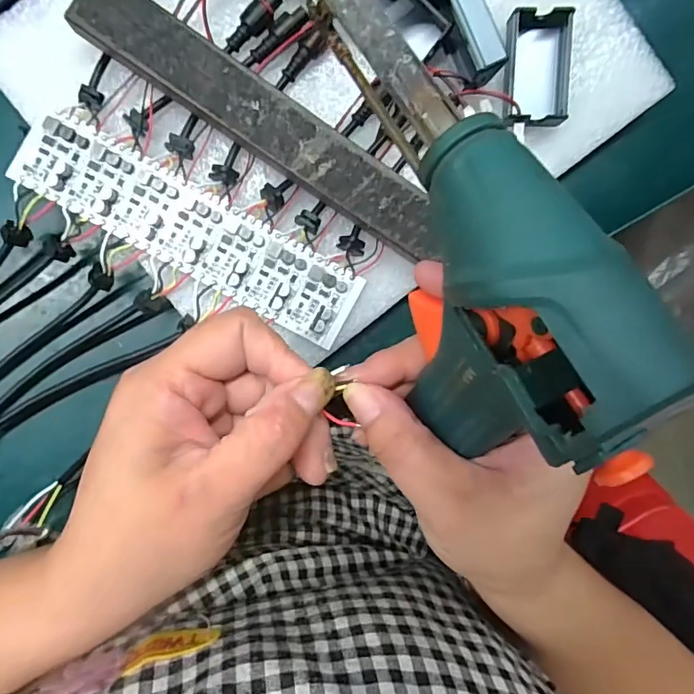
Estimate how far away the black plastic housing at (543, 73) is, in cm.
25.0
